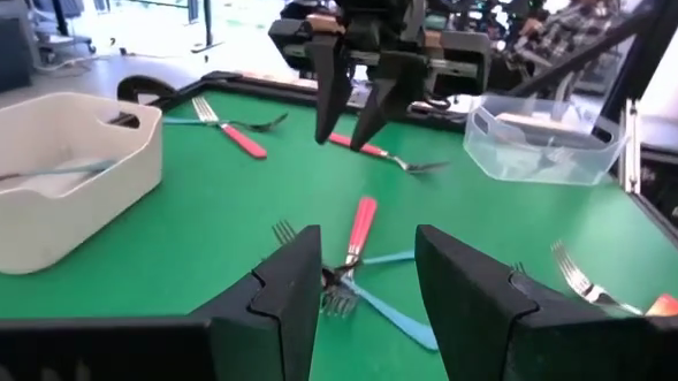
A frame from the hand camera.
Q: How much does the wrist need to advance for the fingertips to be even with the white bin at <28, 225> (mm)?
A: 149 millimeters.
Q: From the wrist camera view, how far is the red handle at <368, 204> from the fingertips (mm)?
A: 312 millimeters.
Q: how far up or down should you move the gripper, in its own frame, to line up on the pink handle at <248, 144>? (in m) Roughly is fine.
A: 0.08 meters down.
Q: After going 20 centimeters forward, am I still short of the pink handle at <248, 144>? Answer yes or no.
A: Yes.
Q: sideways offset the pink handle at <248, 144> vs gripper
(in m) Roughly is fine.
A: 0.13 meters left.
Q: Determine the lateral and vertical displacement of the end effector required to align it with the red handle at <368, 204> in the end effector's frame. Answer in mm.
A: 26 millimeters right, then 116 millimeters down.
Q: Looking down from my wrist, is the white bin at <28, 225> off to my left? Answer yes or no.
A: Yes.
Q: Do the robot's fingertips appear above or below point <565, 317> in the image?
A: Above.
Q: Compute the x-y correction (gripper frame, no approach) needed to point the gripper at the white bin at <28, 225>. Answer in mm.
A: 240 millimeters left, then 72 millimeters down.
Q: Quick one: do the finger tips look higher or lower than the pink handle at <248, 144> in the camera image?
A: Lower.
